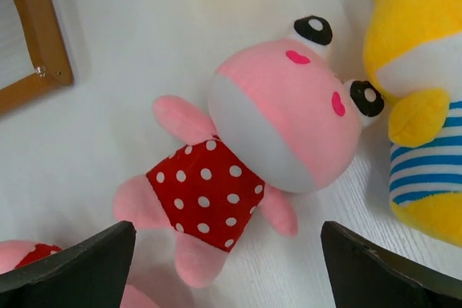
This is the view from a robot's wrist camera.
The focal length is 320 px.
The blue-striped shirt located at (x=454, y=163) sits 0.136 meters from the gripper's fingertips.
The yellow blue-striped toy located at (x=429, y=43) sits 0.151 meters from the gripper's fingertips.
The gripped toy located at (x=279, y=131) sits 0.068 meters from the gripper's fingertips.
